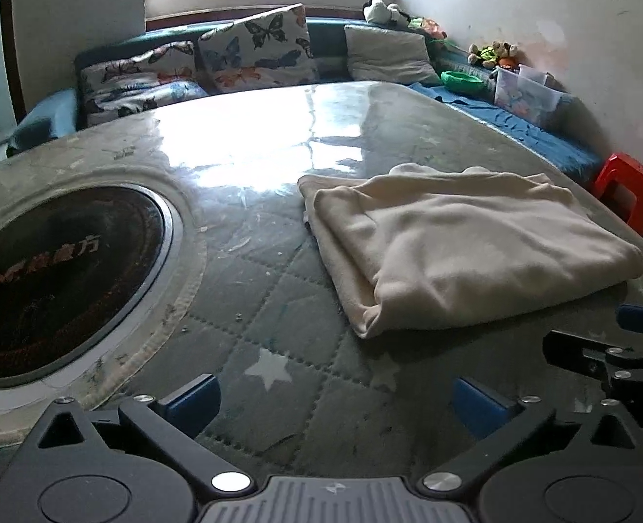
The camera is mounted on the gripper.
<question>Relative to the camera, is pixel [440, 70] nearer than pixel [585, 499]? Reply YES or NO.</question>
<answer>NO.</answer>
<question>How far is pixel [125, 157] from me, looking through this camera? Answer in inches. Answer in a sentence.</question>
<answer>The estimated depth of pixel [125, 157] from the camera is 14.4 inches.</answer>
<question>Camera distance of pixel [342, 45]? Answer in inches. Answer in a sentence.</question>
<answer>The distance between the camera and pixel [342, 45] comes out to 77.2 inches.</answer>
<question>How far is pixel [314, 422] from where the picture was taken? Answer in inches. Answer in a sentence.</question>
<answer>Measured from the camera, pixel [314, 422] is 6.2 inches away.</answer>
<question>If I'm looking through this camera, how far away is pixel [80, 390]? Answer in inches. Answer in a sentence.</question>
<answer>The estimated depth of pixel [80, 390] from the camera is 6.2 inches.</answer>
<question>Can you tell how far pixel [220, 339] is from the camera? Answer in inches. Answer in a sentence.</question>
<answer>The range from the camera to pixel [220, 339] is 7.5 inches.</answer>
